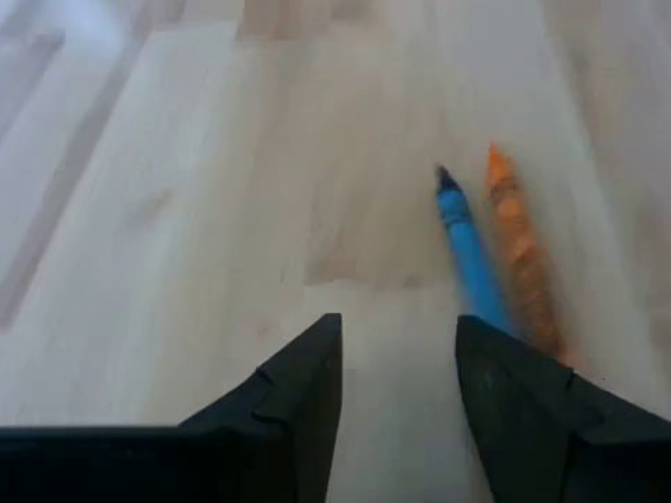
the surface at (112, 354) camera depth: 5.0 inches.
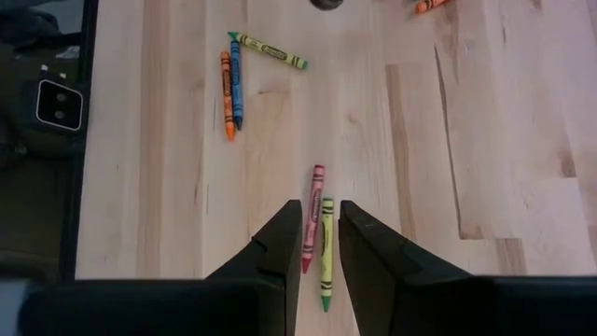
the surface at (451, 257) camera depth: 9.3 inches.
